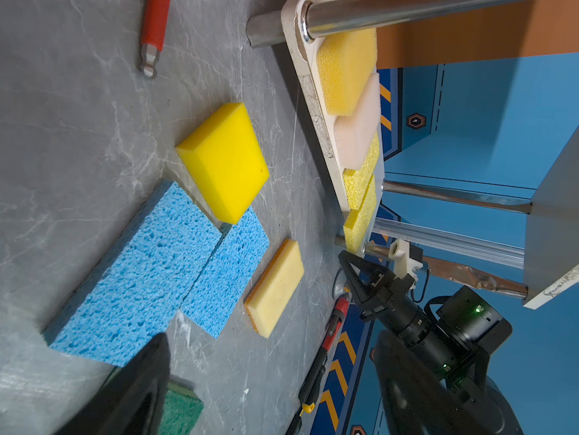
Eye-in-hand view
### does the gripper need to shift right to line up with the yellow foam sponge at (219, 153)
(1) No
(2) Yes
(1)

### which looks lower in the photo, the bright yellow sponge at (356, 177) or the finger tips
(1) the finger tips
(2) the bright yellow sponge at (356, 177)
(1)

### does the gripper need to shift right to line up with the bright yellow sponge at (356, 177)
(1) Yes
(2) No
(1)

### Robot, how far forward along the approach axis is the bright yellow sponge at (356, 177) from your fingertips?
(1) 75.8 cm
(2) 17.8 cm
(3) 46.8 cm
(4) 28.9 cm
(4)

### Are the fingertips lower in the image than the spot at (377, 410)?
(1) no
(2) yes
(1)

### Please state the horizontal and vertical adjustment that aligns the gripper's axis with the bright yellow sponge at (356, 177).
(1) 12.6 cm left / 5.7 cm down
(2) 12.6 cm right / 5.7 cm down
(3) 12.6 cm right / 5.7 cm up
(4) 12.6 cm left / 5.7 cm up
(2)

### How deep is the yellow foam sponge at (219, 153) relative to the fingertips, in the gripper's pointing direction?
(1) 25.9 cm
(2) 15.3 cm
(2)

